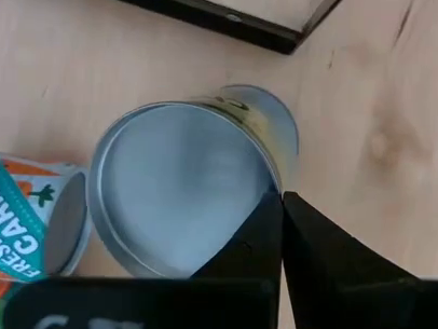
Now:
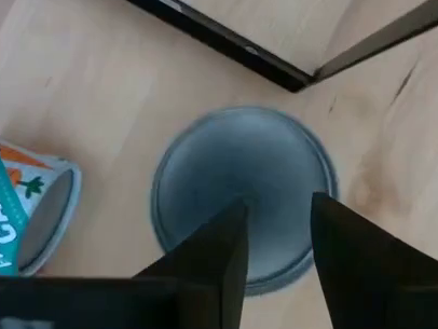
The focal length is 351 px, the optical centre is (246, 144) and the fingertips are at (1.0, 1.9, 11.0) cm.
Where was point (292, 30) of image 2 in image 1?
out of view
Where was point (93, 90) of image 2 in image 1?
[88, 90]
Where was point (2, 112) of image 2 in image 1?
[7, 127]
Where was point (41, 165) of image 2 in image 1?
[49, 173]
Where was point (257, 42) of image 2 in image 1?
[238, 8]
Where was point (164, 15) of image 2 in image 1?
[143, 3]
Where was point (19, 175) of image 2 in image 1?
[30, 186]
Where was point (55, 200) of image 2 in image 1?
[72, 203]
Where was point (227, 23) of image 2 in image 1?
out of view
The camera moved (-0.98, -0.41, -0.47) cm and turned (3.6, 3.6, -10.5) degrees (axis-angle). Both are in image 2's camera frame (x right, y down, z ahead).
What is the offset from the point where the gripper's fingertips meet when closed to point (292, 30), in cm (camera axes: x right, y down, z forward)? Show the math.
Match in image 1: out of view, so can't triangulate
Estimated depth ≈ 19.4 cm
Right of the camera = (x − centre x) × depth ÷ focal length = (292 − 246) × 19.4 ÷ 351 = 2.5 cm
Down from the camera = (y − centre y) × depth ÷ focal length = (30 − 144) × 19.4 ÷ 351 = -6.3 cm
From the fingertips = (right, down, depth) − fingertips = (2.5, -6.3, 19.4) − (1.0, 1.9, 11.0) = (1.5, -8.2, 8.4) cm
If I closed now, would that point be between the fingertips? no
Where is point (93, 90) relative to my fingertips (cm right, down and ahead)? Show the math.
Match in image 1: (88, 90)
Lens distortion: small
Without the rotation = (88, 90) rotated by (-3.6, -3.6, 10.5) degrees = (73, 81)
Shift in x = 73 − 93 = -20 px
Pixels from centre = 73 − 246 = -173 px
Depth = (focal length × move right − pixels from centre × move ahead) ÷ shift = (351 × (-0.98) − (-173) × (-0.47)) ÷ (-20) = (-343.98 − 81.31) ÷ (-20) = -425.29 ÷ (-20) = 21.3 cm
Right of the camera = (x − centre x) × depth ÷ focal length = (93 − 246) × 21.3 ÷ 351 = -9.3 cm
Down from the camera = (y − centre y) × depth ÷ focal length = (90 − 144) × 21.3 ÷ 351 = -3.3 cm
From the fingertips = (right, down, depth) − fingertips = (-9.3, -3.3, 21.3) − (1.0, 1.9, 11.0) = (-10.3, -5.2, 10.3) cm
If I closed now, would that point be between the fingertips? no
